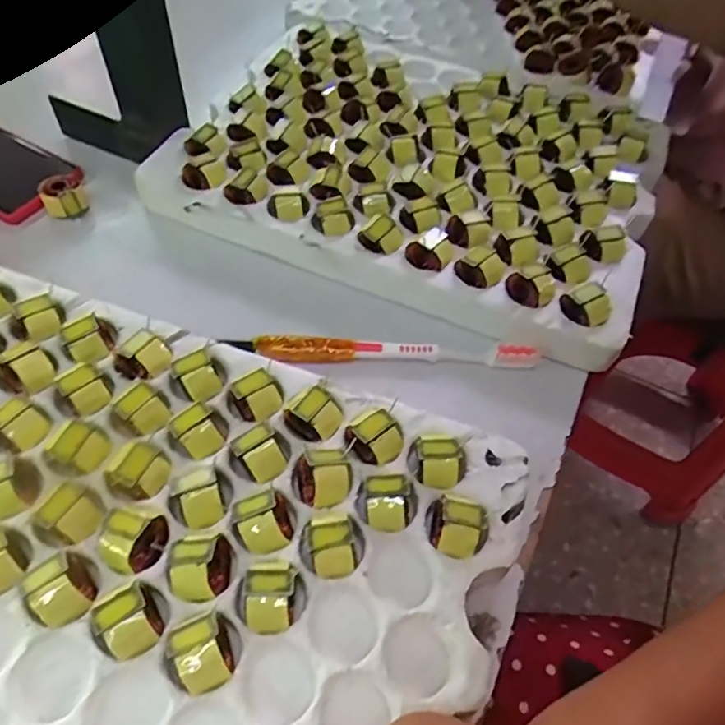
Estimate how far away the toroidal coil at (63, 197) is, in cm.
45.3
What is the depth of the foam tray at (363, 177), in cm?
48.6
